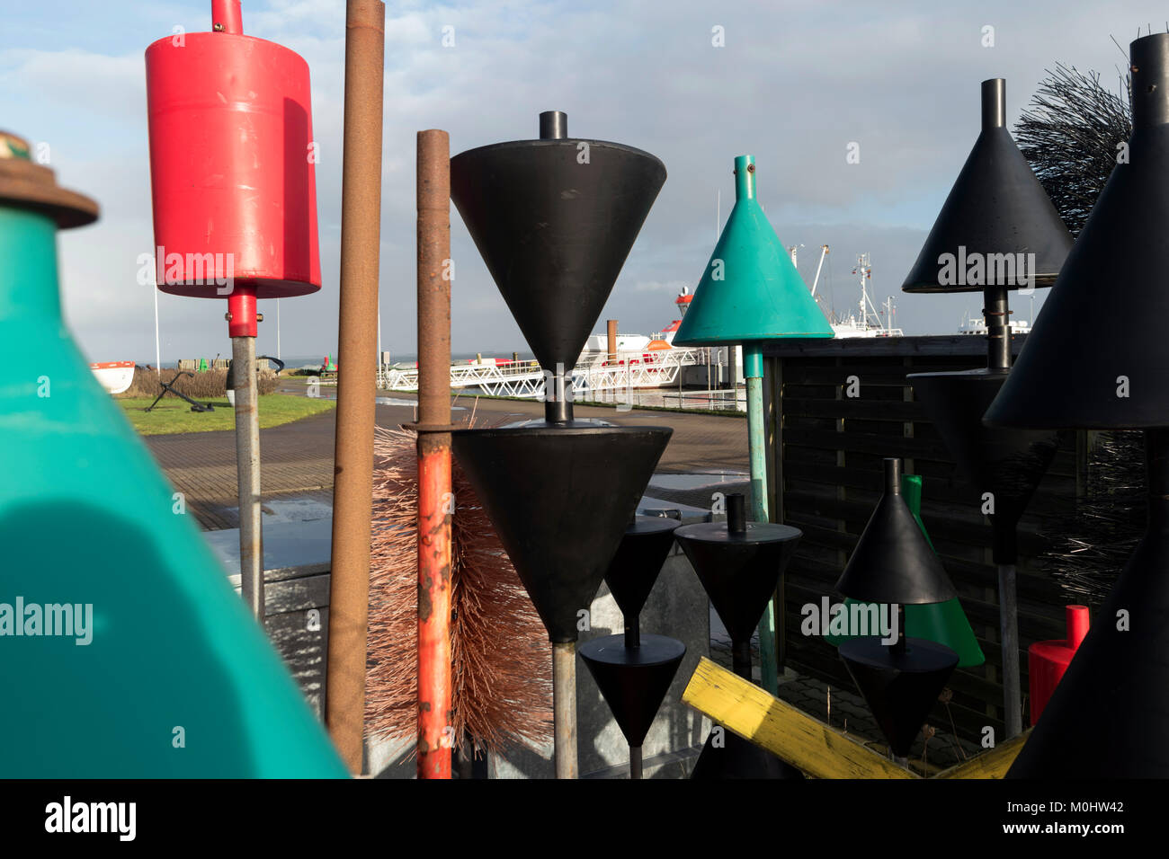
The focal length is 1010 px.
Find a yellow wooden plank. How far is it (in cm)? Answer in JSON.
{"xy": [782, 727], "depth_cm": 308.7}
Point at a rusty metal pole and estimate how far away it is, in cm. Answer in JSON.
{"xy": [435, 457], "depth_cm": 258.9}
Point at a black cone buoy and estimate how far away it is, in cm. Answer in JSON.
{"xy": [557, 303], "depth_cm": 254.5}
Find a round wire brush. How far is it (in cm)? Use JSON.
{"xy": [476, 617], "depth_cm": 342.3}
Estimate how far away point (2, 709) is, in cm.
114.4
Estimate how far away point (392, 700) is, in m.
3.384
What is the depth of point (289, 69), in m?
2.849
